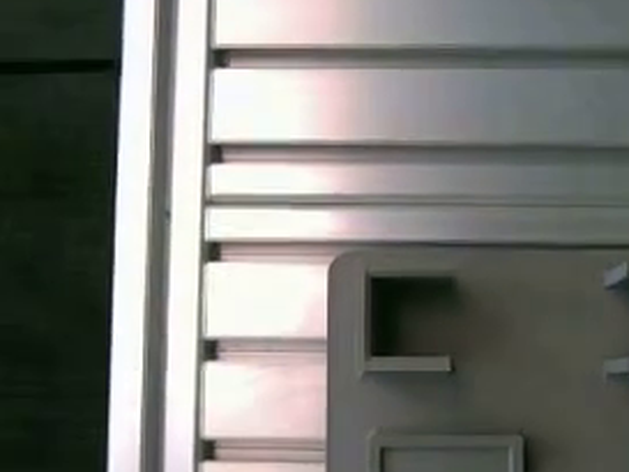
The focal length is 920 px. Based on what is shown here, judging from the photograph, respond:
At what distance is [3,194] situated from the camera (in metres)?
1.285

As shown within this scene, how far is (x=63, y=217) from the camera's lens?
126.9 centimetres

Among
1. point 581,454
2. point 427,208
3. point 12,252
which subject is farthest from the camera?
point 12,252

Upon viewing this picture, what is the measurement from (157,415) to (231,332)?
4.6cm

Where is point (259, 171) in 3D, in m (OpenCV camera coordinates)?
(-0.022, -0.026, 0.379)

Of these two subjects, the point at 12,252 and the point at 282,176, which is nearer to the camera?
the point at 282,176

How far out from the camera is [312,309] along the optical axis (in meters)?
0.367

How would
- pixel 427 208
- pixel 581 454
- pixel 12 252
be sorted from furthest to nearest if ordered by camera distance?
1. pixel 12 252
2. pixel 427 208
3. pixel 581 454

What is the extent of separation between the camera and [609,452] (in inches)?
13.31

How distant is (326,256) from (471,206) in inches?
2.43

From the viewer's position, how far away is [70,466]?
1211 mm

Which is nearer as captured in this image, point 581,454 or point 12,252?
point 581,454

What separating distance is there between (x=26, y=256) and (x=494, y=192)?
1011 millimetres

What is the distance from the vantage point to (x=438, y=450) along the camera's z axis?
0.335 metres

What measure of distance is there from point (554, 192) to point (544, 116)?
0.031 metres

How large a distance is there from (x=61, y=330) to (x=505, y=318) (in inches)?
38.82

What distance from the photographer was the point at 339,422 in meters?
0.351

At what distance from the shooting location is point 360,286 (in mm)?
320

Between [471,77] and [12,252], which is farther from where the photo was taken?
[12,252]

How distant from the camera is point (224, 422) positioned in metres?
0.365

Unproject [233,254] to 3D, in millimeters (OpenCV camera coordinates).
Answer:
(-32, 8, 381)

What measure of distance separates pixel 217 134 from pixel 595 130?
0.153 m

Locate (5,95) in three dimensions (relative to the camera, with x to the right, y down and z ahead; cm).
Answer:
(-41.9, -19.0, 130.6)
